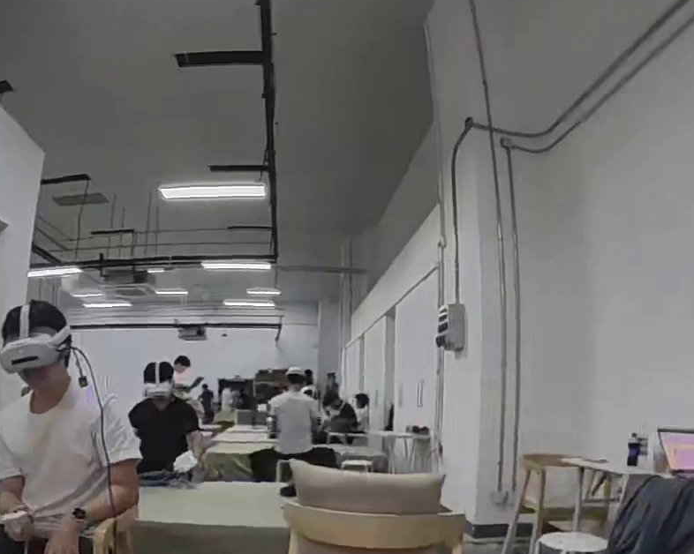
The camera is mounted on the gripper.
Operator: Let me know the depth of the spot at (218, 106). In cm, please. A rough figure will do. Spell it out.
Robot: Seven hundred ten centimetres
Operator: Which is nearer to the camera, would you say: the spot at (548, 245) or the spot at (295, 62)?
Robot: The spot at (548, 245)
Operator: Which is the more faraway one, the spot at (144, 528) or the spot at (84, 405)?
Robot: The spot at (144, 528)
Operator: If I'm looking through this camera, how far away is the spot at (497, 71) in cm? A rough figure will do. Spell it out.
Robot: Four hundred thirty-nine centimetres
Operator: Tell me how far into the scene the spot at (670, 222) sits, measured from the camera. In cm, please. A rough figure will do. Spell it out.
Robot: Two hundred fifty-nine centimetres
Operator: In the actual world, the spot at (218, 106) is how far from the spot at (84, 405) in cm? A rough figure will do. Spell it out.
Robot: Six hundred sixty-one centimetres
